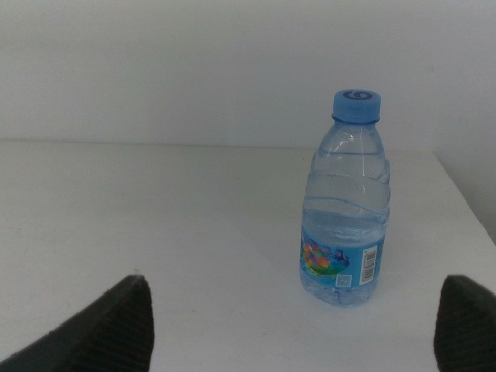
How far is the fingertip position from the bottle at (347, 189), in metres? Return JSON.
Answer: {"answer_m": 0.214}
